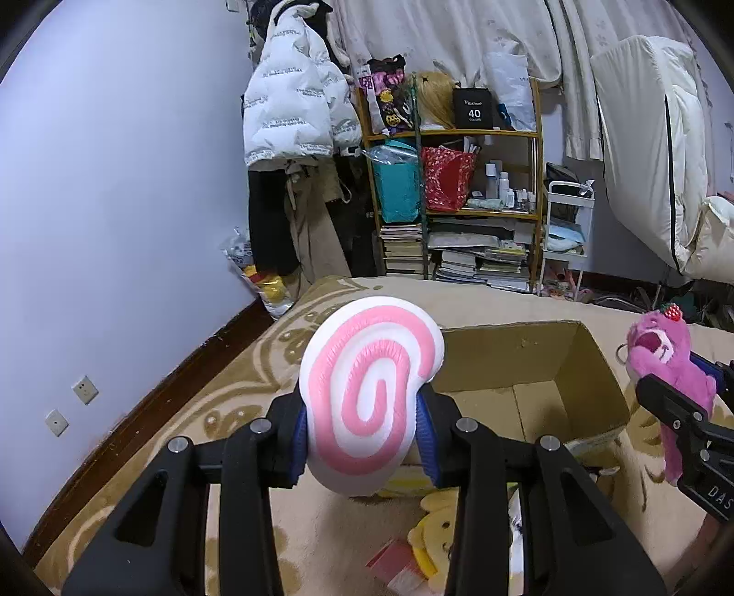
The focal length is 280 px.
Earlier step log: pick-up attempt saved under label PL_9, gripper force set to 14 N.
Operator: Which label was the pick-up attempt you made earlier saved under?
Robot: Label PL_9
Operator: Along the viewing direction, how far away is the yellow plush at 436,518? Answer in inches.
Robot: Around 6.9 inches.
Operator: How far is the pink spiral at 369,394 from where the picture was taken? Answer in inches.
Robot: About 3.6 inches.
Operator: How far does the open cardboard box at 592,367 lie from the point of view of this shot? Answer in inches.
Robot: Roughly 8.9 inches from the viewpoint.
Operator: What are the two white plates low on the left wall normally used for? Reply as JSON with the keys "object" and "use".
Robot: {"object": "wall sockets", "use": "plugging in electrical devices or cables"}
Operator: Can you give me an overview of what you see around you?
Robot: I'm looking at a room where an open cardboard box sits on a beige patterned surface, with a few soft toys nearby. My gripper is in the foreground with a pink and white swirl-patterned item at its jaws, and part of another gripper is at the right edge. Further back are a crowded shelf, hanging clothes including a pale puffy jacket, and light-coloured curtains.
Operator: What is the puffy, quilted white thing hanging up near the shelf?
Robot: It is a padded winter jacket.
